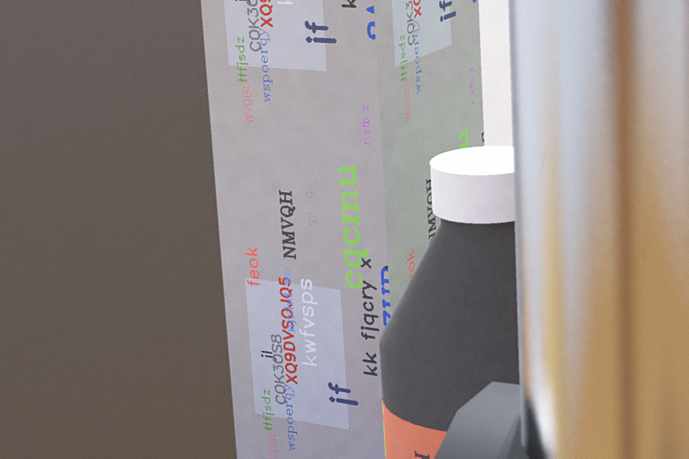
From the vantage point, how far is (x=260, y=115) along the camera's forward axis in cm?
63.6

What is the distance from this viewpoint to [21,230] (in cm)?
222.2

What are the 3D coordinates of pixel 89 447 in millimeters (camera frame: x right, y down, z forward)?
(-297, 254, 2308)

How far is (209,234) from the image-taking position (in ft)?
7.484

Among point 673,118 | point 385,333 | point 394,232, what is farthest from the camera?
point 394,232

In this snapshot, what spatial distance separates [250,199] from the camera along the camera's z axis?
0.648 metres

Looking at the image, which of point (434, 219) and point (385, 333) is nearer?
point (385, 333)

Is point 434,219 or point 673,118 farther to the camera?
point 434,219

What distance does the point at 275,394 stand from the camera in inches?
26.13

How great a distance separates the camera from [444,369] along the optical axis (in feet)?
1.668

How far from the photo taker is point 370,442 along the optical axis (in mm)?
648

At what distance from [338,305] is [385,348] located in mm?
114

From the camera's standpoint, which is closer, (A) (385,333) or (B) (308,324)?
(A) (385,333)

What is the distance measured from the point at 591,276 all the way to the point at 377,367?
13.03 inches

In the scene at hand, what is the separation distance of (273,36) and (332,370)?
0.365 ft

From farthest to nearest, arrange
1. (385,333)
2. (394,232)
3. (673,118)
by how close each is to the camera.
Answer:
1. (394,232)
2. (385,333)
3. (673,118)

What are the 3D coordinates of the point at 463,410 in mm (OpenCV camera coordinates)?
(21, 32, 351)

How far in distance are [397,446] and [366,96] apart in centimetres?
13.1

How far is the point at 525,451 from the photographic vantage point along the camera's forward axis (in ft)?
1.112

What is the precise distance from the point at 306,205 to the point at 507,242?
0.136 metres

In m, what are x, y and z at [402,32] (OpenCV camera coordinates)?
(0.018, -0.062, 0.620)

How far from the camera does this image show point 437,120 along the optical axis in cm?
64.5

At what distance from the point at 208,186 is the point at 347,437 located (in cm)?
162.5
